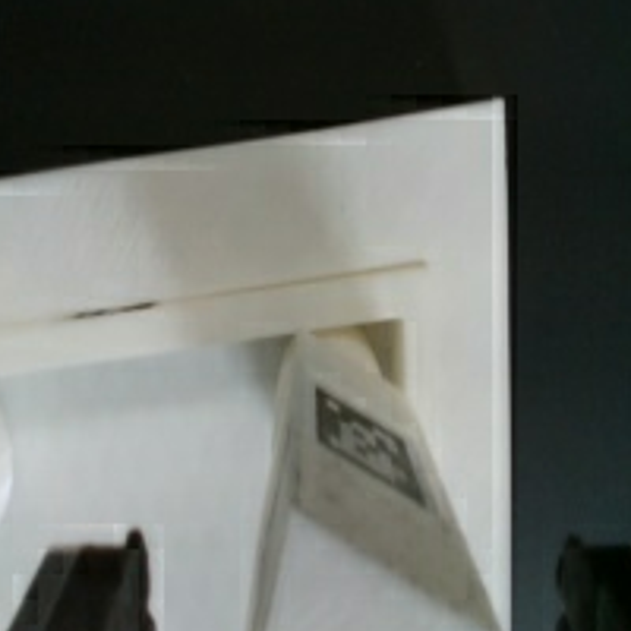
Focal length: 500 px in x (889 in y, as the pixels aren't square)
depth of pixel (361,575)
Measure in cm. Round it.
Depth: 6 cm.
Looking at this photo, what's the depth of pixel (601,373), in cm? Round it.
Approximately 16 cm.
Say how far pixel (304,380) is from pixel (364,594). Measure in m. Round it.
Looks like 0.04 m.
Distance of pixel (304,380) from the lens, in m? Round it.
Estimated at 0.10 m.
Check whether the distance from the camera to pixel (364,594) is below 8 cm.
yes
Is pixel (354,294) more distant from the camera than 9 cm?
yes
